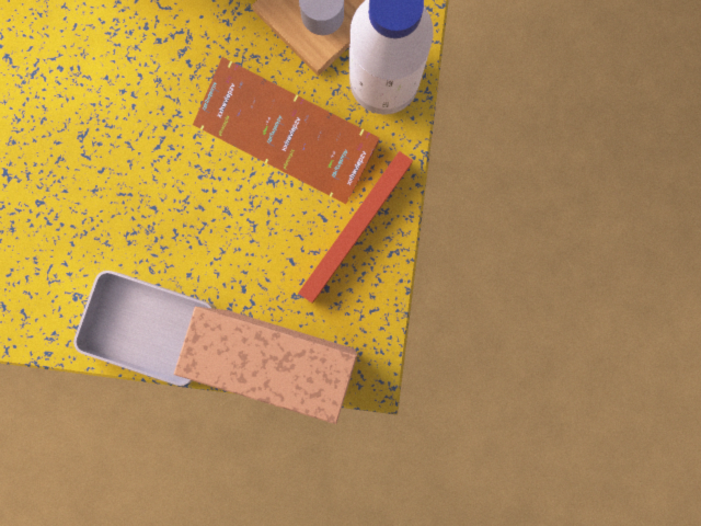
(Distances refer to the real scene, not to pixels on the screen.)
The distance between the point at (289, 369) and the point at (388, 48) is 0.19 meters.
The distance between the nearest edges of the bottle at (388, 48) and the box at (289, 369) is 0.16 meters.
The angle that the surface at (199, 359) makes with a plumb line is 90 deg.
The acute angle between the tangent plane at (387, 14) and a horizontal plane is 0 deg.
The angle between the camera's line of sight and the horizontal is 86 deg.
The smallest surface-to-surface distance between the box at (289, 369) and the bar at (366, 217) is 0.02 meters.
